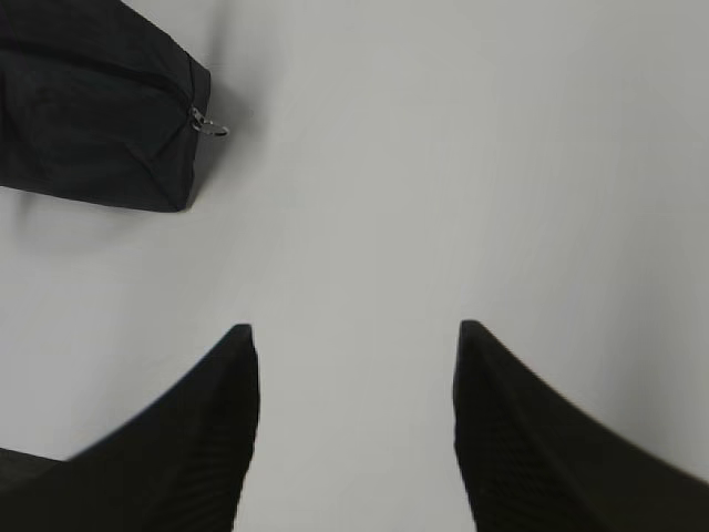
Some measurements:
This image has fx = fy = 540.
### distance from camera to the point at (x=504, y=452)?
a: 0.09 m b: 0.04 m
a

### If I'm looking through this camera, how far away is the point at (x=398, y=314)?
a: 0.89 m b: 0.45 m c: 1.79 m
b

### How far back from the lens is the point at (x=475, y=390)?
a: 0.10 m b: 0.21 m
a

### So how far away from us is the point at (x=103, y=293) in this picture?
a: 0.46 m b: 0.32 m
a

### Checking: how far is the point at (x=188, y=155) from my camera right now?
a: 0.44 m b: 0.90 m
a

